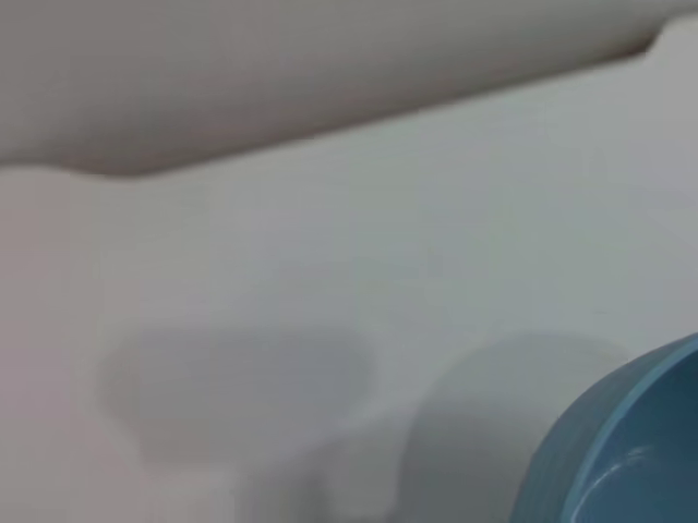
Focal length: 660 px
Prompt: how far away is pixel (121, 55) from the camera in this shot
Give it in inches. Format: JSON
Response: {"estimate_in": 11.3}

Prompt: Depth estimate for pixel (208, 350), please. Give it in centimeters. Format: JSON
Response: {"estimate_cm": 26.1}

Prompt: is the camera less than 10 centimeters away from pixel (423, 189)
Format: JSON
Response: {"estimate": false}

